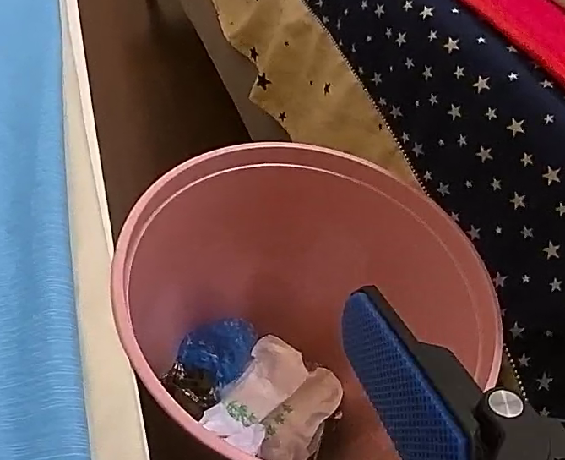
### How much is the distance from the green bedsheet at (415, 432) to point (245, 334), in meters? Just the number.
no green bedsheet visible

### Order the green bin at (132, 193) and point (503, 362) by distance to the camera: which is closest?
not in the image

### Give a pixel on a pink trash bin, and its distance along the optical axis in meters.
(308, 276), 0.446 m

